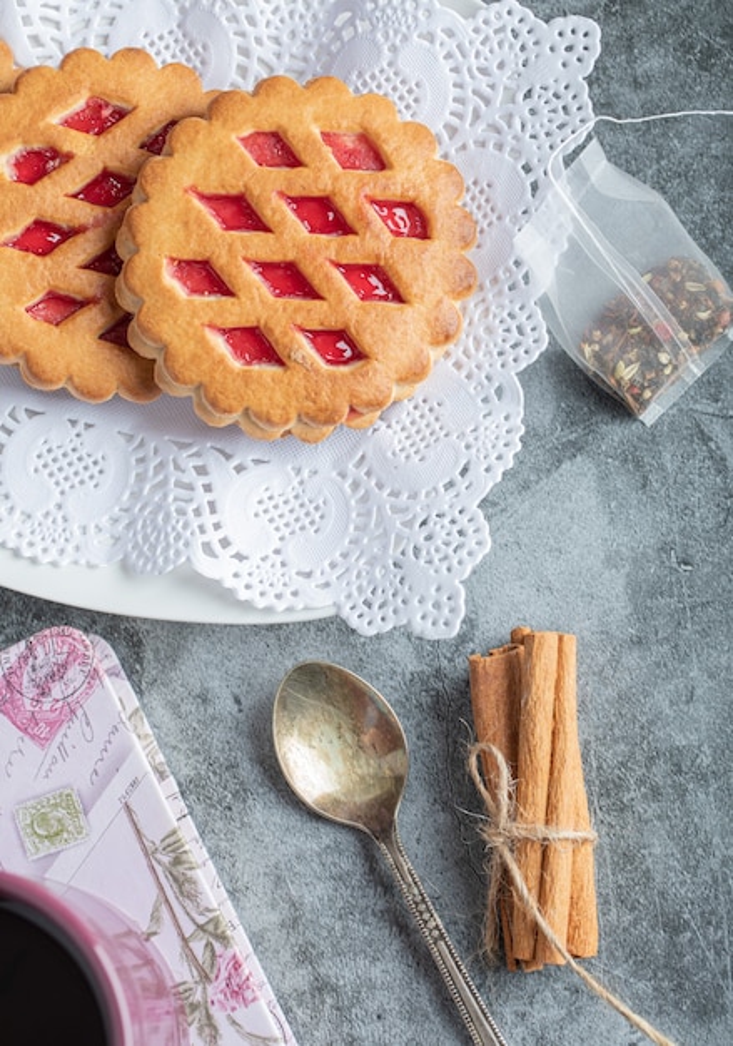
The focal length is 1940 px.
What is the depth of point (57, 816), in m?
0.453
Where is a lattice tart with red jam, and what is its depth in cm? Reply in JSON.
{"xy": [294, 258], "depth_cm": 44.2}
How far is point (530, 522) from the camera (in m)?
0.483
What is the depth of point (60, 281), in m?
0.445
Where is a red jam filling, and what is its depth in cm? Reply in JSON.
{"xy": [231, 211], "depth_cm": 44.6}
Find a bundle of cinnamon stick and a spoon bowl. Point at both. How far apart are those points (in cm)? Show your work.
Bundle of cinnamon stick: at (536, 799), depth: about 45.9 cm
Spoon bowl: at (341, 747), depth: about 47.5 cm
Difference across the image: about 4.8 cm
Depth difference = 47.5 - 45.9 = 1.6 cm
Distance = sqrt(difference across the image^2 + depth difference^2) = sqrt(4.8^2 + 1.6^2) = 5.1 cm
